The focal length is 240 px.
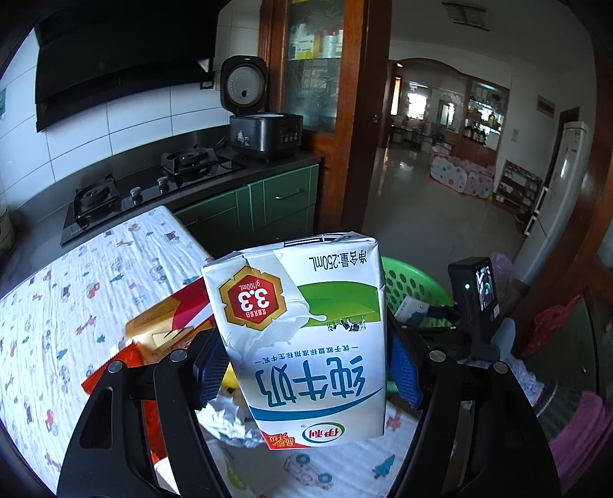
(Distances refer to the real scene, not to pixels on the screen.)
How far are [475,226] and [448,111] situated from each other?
307.7 cm

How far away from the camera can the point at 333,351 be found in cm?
8.8

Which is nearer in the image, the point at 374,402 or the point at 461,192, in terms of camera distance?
the point at 374,402

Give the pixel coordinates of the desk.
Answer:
[76,268]

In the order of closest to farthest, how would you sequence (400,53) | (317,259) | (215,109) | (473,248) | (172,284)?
1. (317,259)
2. (172,284)
3. (215,109)
4. (473,248)
5. (400,53)

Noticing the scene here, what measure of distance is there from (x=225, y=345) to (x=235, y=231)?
0.83 meters

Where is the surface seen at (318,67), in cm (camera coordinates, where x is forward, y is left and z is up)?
(90.7, -4.7, 86.9)

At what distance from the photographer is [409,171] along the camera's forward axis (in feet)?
11.96

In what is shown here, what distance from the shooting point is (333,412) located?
0.09 meters

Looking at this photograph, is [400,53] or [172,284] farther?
[400,53]

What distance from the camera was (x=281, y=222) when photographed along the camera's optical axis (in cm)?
105.7

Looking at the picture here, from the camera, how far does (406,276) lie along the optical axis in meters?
0.45

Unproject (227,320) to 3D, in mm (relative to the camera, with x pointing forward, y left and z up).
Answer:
(84, 31, -28)

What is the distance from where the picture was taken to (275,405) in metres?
0.09

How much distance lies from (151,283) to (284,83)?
3.925ft

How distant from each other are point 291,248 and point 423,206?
9.255 feet

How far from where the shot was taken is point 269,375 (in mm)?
87

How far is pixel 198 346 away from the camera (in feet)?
0.26
